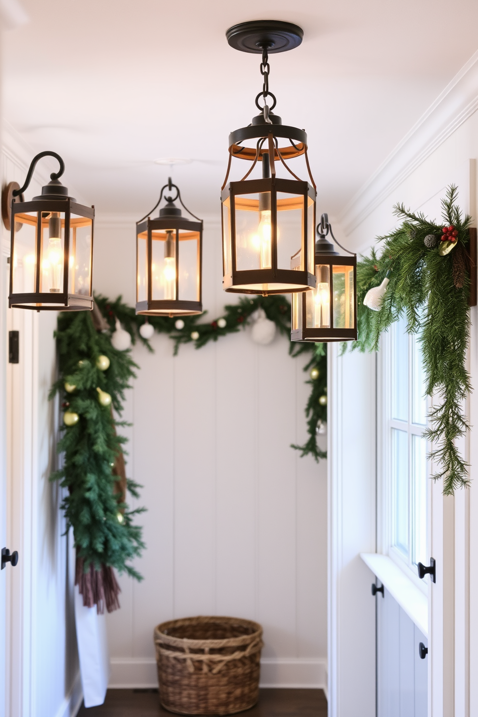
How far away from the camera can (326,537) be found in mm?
3820

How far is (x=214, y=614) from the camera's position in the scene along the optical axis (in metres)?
3.87

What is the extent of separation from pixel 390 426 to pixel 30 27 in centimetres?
230

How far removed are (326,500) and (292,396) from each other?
0.61 m

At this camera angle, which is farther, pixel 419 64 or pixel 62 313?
pixel 62 313

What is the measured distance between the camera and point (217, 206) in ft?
11.8

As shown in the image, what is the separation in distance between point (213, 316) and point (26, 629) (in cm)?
187

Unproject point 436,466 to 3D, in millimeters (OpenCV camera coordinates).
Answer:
(582, 318, 2020)

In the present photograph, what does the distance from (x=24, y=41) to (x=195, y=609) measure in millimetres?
3109

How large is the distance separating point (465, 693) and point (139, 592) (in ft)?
7.73

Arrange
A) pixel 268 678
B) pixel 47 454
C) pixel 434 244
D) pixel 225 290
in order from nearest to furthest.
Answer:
pixel 225 290, pixel 434 244, pixel 47 454, pixel 268 678

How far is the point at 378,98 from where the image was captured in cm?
206

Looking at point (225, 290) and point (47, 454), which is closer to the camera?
point (225, 290)

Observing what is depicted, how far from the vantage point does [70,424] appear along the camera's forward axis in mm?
3234

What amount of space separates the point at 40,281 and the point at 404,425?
1.85m

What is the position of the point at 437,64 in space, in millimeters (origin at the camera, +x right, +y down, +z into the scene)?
(524, -776, 1814)

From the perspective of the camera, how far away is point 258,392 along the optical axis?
3893 millimetres

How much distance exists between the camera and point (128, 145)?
251 cm

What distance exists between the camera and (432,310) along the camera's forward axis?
5.55ft

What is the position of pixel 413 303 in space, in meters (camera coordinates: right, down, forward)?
(0.45, -0.14, 1.77)

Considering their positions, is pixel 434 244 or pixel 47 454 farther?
pixel 47 454

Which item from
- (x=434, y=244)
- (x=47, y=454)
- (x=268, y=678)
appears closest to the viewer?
(x=434, y=244)

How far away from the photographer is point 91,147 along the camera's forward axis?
99.5 inches
